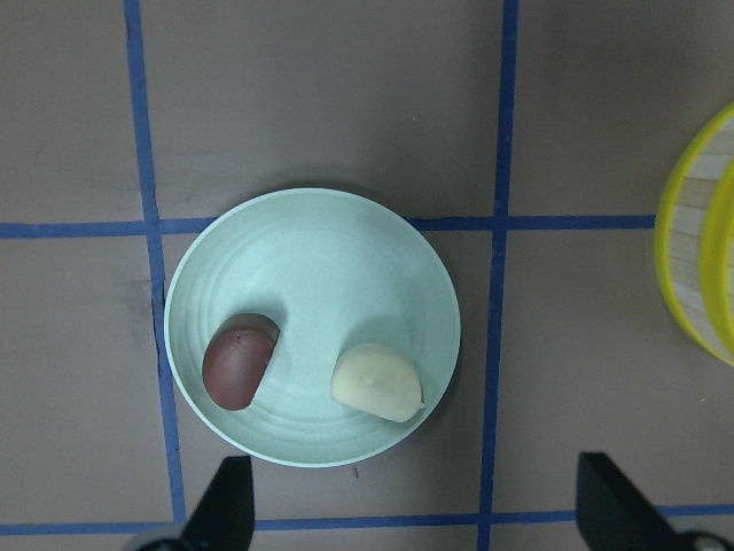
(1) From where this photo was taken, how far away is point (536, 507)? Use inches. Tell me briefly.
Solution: Depth: 16.8 inches.
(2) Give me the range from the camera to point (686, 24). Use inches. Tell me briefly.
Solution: Maybe 13.7 inches.
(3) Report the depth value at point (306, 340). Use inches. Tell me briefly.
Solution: That's 15.1 inches.
